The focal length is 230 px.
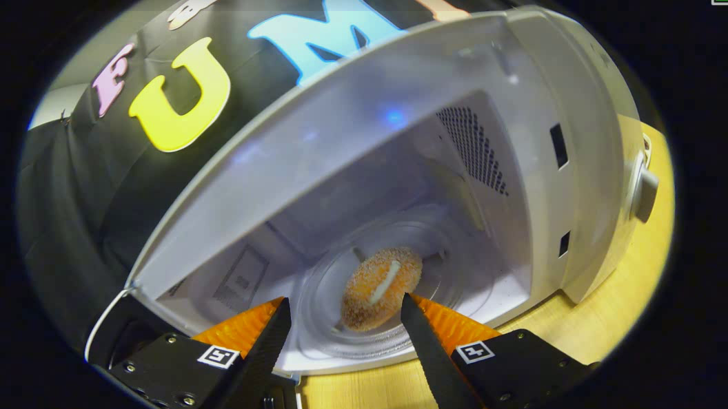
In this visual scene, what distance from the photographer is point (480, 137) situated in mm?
94

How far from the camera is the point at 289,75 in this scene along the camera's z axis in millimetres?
372

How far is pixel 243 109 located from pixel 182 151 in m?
0.193

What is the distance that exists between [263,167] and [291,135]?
0.050 ft

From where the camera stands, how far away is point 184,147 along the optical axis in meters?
0.373

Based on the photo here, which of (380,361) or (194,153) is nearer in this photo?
(380,361)

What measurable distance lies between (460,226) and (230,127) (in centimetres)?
47.9

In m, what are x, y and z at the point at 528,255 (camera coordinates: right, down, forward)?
(0.109, 0.037, 0.111)

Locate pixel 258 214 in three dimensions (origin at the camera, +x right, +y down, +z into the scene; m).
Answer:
(-0.037, 0.004, 0.070)

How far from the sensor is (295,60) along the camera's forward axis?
363 mm

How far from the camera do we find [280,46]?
341mm

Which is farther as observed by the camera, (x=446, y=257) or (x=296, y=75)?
(x=296, y=75)

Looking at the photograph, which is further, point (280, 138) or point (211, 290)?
point (211, 290)

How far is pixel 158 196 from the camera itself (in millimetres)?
389

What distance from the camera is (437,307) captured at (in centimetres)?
11.7

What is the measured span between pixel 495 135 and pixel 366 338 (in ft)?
0.712

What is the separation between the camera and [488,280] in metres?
0.170

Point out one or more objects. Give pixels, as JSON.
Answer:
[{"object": "white microwave", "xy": [583, 162]}, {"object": "glass turntable", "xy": [321, 328]}]
